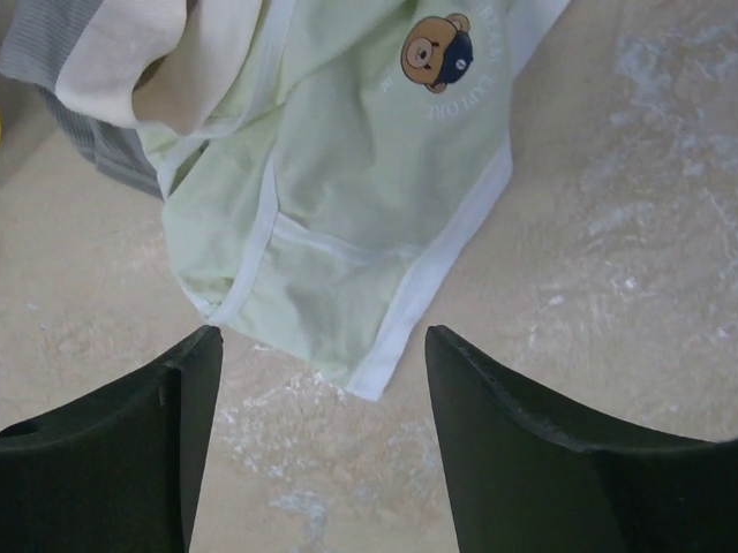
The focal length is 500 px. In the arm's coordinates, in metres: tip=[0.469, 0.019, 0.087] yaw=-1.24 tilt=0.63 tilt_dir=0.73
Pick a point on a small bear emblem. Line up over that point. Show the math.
Small bear emblem: at (436, 52)
Spot straight below the gripper: (360, 283)
Offset right in the image ≈ 0.025 m
Offset up in the image ≈ 0.081 m
Image right, in the arm's axes = (cos(yaw), sin(yaw)) = (cos(-1.24), sin(-1.24)) = (0.325, -0.946)
Image up, in the arm's axes = (-sin(yaw), cos(yaw)) = (0.946, 0.325)
Move = offset right × image right + offset up × image up = 0.025 × (0.325, -0.946) + 0.081 × (0.946, 0.325) = (0.085, 0.003) m
Goal = tip + move = (0.469, 0.019) + (0.085, 0.003) = (0.554, 0.022) m
Length of the move = √(0.085² + 0.003²) = 0.085 m
Lined up before moving (within 0.02 m)? 0.085 ≥ 0.02, so no
